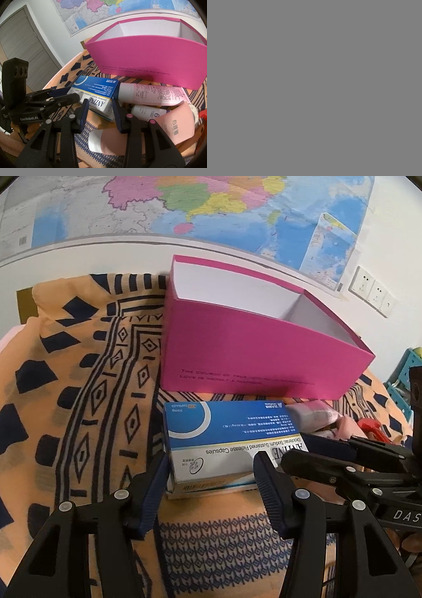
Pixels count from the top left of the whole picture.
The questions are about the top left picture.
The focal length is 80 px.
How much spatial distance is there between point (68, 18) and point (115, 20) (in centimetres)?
41.3

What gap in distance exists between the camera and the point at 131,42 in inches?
4.36

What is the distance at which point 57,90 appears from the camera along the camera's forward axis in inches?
6.48

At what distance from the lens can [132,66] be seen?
0.155m

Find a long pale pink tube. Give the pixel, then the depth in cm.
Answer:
(152,94), 9.8 cm

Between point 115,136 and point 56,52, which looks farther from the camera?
point 56,52

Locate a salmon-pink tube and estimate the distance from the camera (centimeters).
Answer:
(114, 141), 8.1 centimeters

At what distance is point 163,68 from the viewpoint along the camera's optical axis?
108 mm

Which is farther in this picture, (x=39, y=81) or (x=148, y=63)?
(x=39, y=81)

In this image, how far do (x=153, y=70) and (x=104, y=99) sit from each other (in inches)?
4.22

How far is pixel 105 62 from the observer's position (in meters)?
0.196

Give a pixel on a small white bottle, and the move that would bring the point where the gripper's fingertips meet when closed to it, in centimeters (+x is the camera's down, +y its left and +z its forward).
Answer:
(148,112), offset (1.1, -7.2, -3.2)

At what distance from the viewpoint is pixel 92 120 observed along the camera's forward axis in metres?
0.148

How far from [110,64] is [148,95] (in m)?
0.119

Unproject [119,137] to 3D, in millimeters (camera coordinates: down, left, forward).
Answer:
(73, -26, 82)

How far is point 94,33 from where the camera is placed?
464 mm

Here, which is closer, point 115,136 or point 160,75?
point 115,136

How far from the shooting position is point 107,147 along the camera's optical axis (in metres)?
0.079

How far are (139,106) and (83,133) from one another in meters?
0.118

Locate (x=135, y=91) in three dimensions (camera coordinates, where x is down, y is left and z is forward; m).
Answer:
(0.015, -0.051, 0.107)
